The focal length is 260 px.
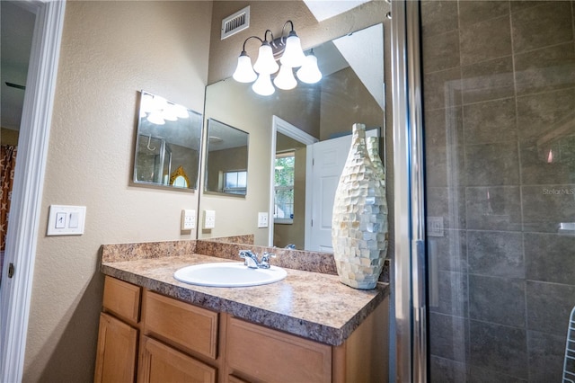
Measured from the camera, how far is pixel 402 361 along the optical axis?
77 centimetres

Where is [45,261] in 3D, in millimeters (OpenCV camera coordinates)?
(-965, 278, 1018)

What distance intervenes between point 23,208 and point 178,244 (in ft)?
2.24

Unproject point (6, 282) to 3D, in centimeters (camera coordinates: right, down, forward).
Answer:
(-107, 35, 98)

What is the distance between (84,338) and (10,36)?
2304 mm

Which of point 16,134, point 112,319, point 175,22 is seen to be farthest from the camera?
point 16,134

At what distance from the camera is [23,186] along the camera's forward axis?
3.20 feet

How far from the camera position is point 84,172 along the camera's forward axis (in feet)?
3.73

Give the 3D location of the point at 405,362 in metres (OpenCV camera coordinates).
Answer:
(0.35, 0.51, 0.76)

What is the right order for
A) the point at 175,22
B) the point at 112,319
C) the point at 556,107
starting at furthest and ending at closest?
the point at 175,22, the point at 112,319, the point at 556,107

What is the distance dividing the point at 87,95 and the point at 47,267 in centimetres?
75

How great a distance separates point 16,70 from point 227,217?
276 cm

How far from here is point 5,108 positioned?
10.6 feet

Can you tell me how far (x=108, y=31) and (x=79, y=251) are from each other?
1.04m

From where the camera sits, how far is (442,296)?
3.37 feet

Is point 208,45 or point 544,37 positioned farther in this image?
point 208,45

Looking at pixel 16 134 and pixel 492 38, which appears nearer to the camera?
pixel 492 38

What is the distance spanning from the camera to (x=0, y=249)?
2.94 metres

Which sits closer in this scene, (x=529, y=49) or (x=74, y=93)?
(x=529, y=49)

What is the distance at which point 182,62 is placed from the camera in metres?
1.56

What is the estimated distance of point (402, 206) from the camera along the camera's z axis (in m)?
0.79

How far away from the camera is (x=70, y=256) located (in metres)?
1.08

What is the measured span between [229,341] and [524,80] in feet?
4.46
